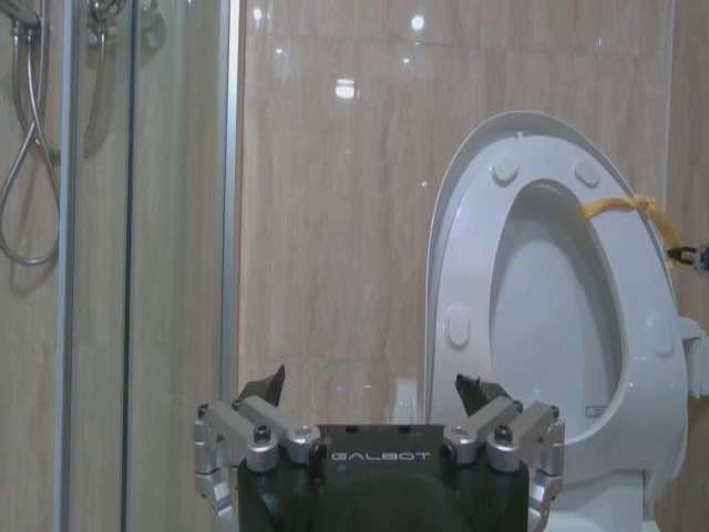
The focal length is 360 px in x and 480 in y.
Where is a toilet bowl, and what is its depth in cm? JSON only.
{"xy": [550, 302], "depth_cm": 60.6}
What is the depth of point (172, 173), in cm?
61.8
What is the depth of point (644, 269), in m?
0.55
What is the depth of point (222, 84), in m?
0.82
